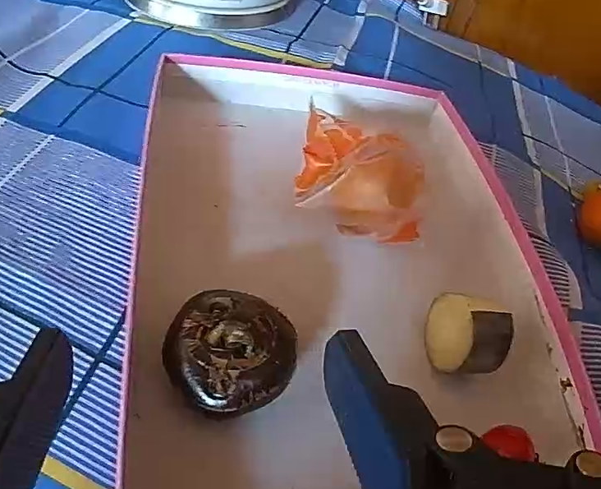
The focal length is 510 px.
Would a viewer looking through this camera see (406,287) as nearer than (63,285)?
No

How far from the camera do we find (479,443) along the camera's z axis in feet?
0.27

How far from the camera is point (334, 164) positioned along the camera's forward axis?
0.687 ft

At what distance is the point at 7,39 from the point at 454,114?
0.32m

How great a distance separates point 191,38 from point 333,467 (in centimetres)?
31.1

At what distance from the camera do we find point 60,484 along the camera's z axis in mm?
144

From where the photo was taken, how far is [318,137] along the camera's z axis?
0.781 ft

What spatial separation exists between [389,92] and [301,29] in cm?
13.5

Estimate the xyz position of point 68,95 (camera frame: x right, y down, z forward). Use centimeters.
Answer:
(-14.0, -9.1, 27.5)

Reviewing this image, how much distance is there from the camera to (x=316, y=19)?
0.43 metres

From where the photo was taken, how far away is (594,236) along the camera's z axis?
309mm

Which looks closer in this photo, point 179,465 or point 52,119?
point 179,465

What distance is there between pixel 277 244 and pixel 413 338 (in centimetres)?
7.6

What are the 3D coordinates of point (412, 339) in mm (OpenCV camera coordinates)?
(51, 42, 218)

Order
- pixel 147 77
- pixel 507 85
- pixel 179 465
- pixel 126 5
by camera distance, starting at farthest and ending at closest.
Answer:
pixel 507 85 > pixel 126 5 > pixel 147 77 > pixel 179 465

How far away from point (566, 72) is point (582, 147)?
167mm

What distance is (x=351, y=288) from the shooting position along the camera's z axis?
0.749 feet

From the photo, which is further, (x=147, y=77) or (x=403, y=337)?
(x=147, y=77)

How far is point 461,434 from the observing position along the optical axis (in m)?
0.08

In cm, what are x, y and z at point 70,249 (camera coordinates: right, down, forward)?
(-9.9, 0.3, 20.4)

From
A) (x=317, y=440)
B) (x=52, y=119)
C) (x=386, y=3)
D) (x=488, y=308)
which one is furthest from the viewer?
(x=386, y=3)

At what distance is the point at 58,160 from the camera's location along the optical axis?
0.24 meters

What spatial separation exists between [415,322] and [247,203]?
0.10m
